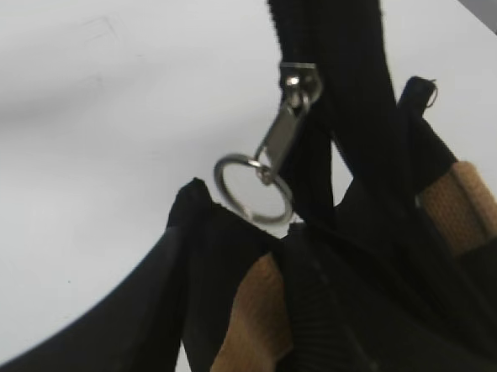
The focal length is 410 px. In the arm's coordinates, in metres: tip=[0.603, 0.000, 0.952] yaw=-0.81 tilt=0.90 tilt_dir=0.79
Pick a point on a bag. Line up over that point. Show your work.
Bag: at (276, 313)
Spot straight below the gripper: (245, 332)
Error right in the picture ≈ 0.010 m
Error up in the picture ≈ -0.015 m (measured parallel to the ground, though from here the point appears above the landing spot)
Picture right, in the arm's axes = (cos(yaw), sin(yaw)) = (cos(-0.81), sin(-0.81)) = (0.689, -0.724)
Picture up, in the arm's axes = (-sin(yaw), cos(yaw)) = (0.724, 0.689)
Move = error right × picture right + error up × picture up = 0.010 × (0.689, -0.724) + (-0.015) × (0.724, 0.689) = (-0.004, -0.018) m
New position = tip + move = (0.603, 0.000) + (-0.004, -0.018) = (0.599, -0.018) m
Length of the move = √((-0.004)² + (-0.018)²) = 0.018 m
Lined up before the move (within 0.02 m)? 0.018 < 0.02, so yes
